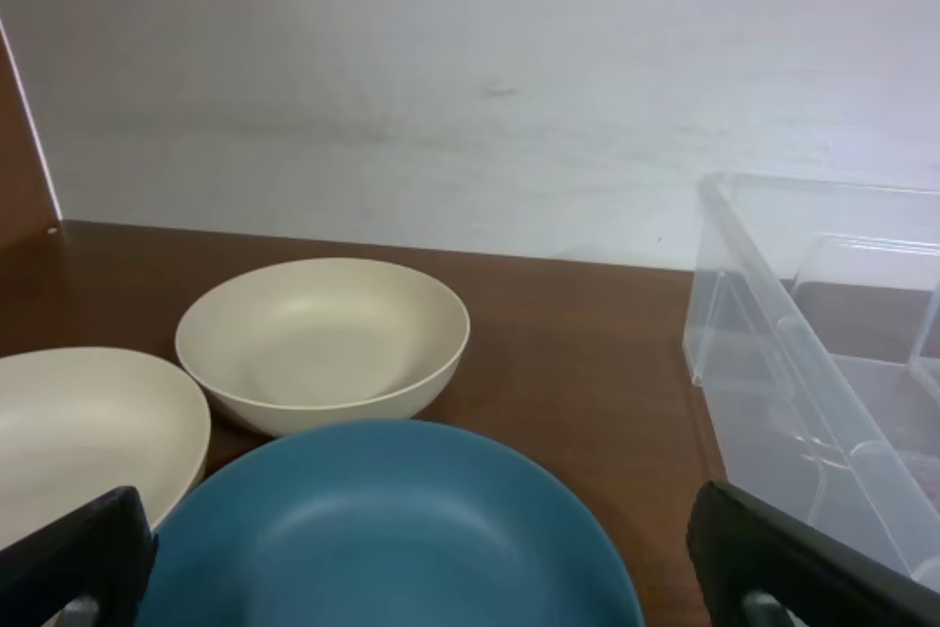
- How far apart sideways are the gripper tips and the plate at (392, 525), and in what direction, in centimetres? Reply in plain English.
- 1.7 cm left, approximately.
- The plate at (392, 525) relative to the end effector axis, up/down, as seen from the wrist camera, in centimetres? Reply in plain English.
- Just 15.4 cm down.
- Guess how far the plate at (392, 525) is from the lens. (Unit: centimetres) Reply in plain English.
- The depth is 29.2 cm.
